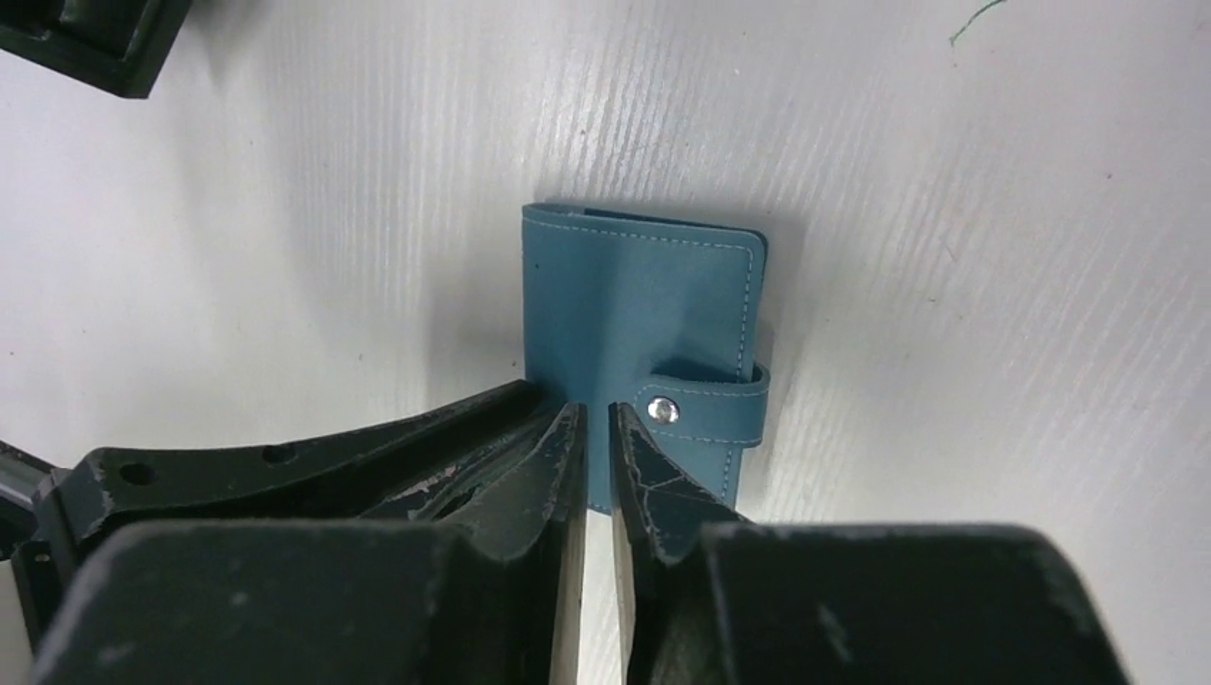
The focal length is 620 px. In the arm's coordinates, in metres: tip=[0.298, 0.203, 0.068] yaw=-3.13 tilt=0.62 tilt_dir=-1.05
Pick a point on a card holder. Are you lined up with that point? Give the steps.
Card holder: at (641, 288)
Going straight down, the gripper lands at: (644, 353)
Error right in the image ≈ -0.002 m
Error up in the image ≈ 0.020 m
Image right, in the arm's axes = (cos(yaw), sin(yaw)) = (cos(-3.13), sin(-3.13)) = (-1.000, -0.012)
Image up, in the arm's axes = (-sin(yaw), cos(yaw)) = (0.012, -1.000)
Move = error right × image right + error up × image up = -0.002 × (-1.000, -0.012) + 0.020 × (0.012, -1.000) = (0.002, -0.020) m
Goal = tip + move = (0.298, 0.203) + (0.002, -0.020) = (0.300, 0.183) m
Distance to move = √(0.002² + (-0.020)²) = 0.02010 m
Lined up (within 0.02 m)? 0.02010 ≥ 0.02, so no
